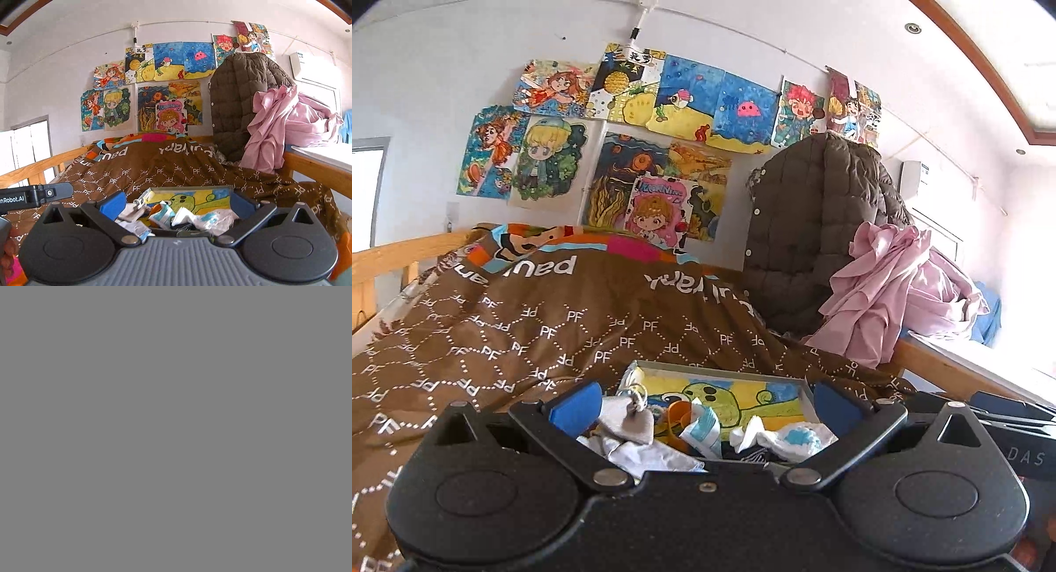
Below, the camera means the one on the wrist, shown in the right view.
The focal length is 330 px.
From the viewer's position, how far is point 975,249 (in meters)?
1.883

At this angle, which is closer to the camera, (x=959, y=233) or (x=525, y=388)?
(x=525, y=388)

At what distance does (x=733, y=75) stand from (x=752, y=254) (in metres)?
0.824

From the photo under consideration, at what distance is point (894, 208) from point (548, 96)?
1.345 metres

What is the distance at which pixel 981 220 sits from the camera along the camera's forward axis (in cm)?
184.2

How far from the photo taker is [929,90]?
1.429 meters

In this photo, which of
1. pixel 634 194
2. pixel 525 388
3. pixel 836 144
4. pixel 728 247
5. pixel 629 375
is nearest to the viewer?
pixel 525 388

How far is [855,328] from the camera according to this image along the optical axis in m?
0.683

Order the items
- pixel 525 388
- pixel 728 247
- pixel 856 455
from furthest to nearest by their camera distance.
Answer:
pixel 728 247
pixel 525 388
pixel 856 455

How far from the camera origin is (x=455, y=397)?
0.325m

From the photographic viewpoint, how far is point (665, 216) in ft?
4.055

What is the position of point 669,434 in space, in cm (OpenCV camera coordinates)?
(-5.7, 19.1, 45.0)

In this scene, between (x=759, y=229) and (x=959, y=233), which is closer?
(x=759, y=229)

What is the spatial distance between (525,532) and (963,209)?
258.9 cm

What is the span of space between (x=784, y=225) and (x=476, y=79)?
137.3cm

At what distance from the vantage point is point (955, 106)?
151.7 centimetres

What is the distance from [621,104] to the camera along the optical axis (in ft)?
3.524

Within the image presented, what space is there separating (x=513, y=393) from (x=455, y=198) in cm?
103.6

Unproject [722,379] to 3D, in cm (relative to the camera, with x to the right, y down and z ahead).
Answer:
(2.7, 15.5, 65.7)

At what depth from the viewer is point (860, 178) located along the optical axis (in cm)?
86.1

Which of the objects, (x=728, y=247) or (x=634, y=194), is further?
(x=728, y=247)

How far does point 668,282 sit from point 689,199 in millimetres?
545

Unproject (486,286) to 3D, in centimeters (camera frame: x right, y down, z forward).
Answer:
(-50.6, -4.0, 62.7)
